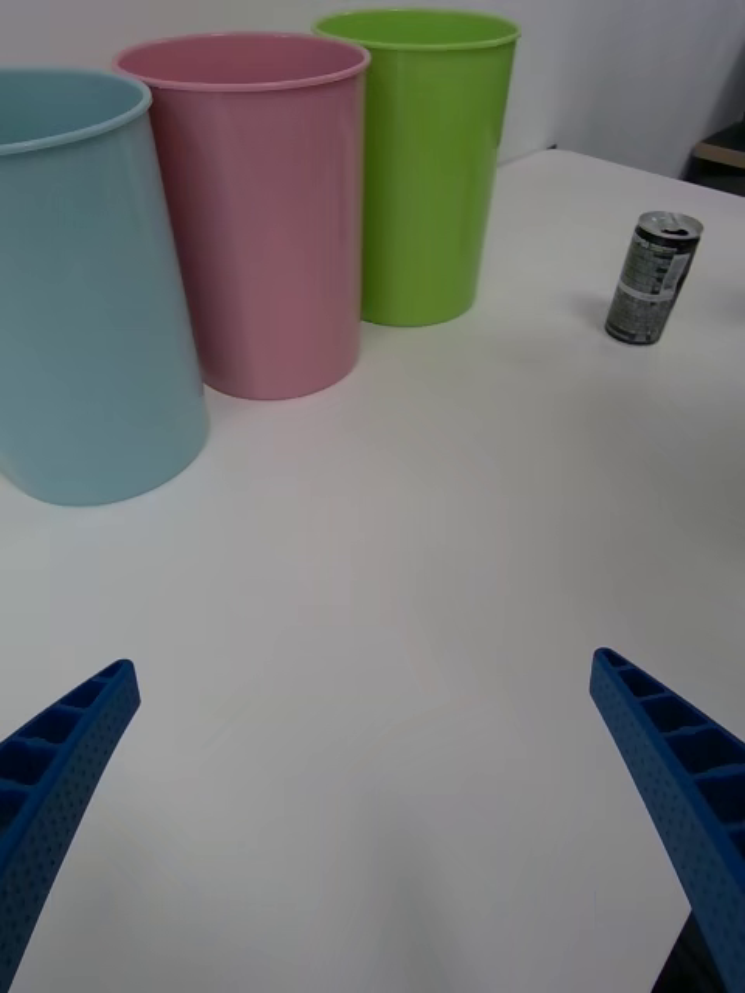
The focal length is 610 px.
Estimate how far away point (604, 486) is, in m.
0.428
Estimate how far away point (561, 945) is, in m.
0.253
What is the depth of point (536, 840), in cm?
27.8
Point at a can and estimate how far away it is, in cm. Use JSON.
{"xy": [652, 275], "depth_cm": 50.1}
